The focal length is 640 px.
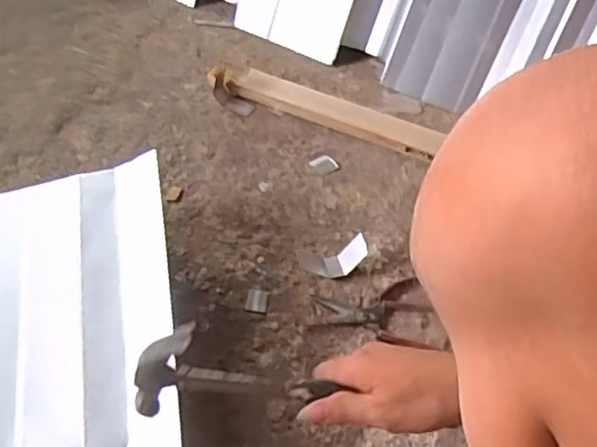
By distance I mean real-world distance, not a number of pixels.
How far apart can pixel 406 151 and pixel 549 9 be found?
0.829ft

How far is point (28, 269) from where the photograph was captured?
664 millimetres

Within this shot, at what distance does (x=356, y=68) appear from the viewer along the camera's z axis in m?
0.94

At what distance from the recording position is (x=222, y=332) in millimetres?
696

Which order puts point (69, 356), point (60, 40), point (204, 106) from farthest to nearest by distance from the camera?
point (60, 40), point (204, 106), point (69, 356)

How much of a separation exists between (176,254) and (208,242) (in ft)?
0.14

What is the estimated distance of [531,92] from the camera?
0.19m

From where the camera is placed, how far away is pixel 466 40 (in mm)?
907

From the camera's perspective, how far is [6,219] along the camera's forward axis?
70.6 cm

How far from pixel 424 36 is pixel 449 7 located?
0.164ft

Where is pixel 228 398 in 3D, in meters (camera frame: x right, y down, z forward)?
(-0.072, 0.178, 0.647)

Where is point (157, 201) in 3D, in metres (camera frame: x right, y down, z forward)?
(-0.152, -0.024, 0.685)

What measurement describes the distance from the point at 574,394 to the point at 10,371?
560 millimetres

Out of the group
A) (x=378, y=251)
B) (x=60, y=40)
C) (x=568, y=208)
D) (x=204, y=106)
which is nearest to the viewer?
(x=568, y=208)

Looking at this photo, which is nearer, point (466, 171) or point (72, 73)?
point (466, 171)

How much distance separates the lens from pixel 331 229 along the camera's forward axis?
0.78 metres

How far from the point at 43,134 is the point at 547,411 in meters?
0.82

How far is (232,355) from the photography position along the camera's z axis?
0.68 metres

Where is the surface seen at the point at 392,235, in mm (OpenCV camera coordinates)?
(116, 14, 778)

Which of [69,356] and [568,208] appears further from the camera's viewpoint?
[69,356]

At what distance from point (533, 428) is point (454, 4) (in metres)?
0.79

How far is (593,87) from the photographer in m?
0.17

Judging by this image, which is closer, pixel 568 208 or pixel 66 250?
pixel 568 208
